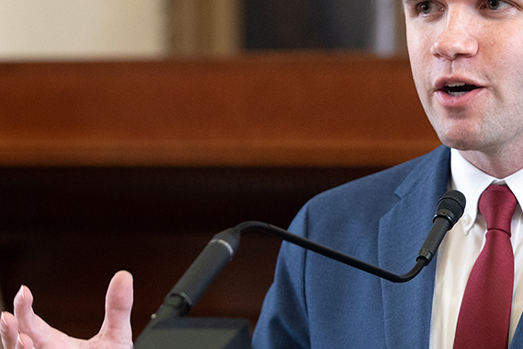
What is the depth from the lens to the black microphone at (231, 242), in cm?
259.9
